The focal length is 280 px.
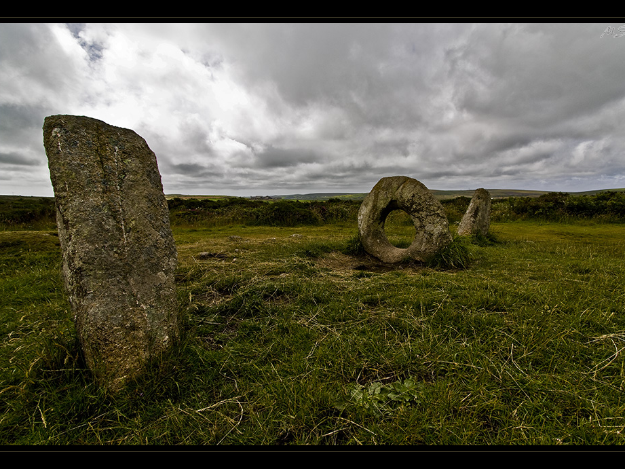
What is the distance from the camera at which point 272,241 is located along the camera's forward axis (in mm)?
9621

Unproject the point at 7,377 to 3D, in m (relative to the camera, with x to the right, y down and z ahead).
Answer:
(-2.68, 1.25, 2.45)

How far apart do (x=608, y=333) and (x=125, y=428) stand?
4822 millimetres

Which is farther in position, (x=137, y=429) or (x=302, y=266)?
(x=302, y=266)

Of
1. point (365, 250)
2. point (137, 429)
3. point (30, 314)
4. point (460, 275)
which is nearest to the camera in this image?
point (137, 429)

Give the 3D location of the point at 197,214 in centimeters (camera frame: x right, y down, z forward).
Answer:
(-750, -132, 1805)

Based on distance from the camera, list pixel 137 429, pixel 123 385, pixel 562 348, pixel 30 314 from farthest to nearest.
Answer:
pixel 30 314
pixel 562 348
pixel 123 385
pixel 137 429

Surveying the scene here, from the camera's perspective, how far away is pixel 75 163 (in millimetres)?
2433

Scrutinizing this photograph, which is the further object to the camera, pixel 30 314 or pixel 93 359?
pixel 30 314

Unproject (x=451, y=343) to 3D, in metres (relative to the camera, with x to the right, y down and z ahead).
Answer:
(1.50, 1.17, 2.97)

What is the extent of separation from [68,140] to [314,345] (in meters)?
3.03

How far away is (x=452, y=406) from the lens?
2.12 metres

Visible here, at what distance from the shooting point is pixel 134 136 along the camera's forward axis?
2.85 m

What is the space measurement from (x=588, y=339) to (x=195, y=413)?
159 inches

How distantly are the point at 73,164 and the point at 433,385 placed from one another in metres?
3.64

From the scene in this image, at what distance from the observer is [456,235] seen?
26.0ft

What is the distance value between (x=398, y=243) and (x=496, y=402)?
23.9 ft

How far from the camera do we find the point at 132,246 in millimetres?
2607

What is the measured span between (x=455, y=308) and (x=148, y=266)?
382 cm

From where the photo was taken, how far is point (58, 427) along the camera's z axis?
2026 millimetres

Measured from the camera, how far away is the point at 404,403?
86.7 inches

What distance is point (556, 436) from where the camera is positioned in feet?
6.15

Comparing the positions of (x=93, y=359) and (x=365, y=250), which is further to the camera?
(x=365, y=250)
